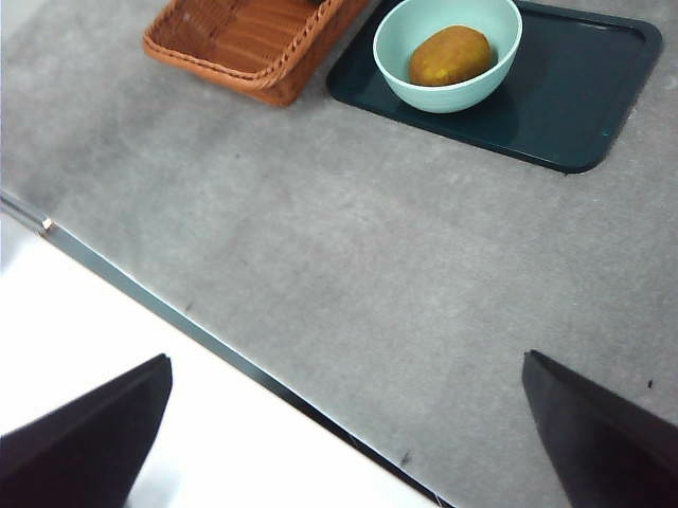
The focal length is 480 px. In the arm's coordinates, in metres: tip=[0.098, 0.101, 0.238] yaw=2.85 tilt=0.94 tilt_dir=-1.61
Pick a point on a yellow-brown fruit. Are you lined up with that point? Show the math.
Yellow-brown fruit: at (450, 55)
Spot straight below the gripper: (454, 465)
Error right in the picture ≈ 0.036 m
Error up in the picture ≈ 0.302 m
Picture right, in the arm's axes = (cos(yaw), sin(yaw)) = (cos(2.85), sin(2.85)) = (-0.958, 0.287)
Picture up, in the arm's axes = (-sin(yaw), cos(yaw)) = (-0.287, -0.958)
Move = error right * picture right + error up * picture up = 0.036 * (-0.958, 0.287) + 0.302 * (-0.287, -0.958) = (-0.121, -0.279) m
Goal = tip + move = (0.098, 0.101) + (-0.121, -0.279) = (-0.023, -0.178) m
Length of the move = sqrt((-0.121)^2 + (-0.279)^2) = 0.304 m
Lined up (within 0.02 m)? 0.304 >= 0.02, so no
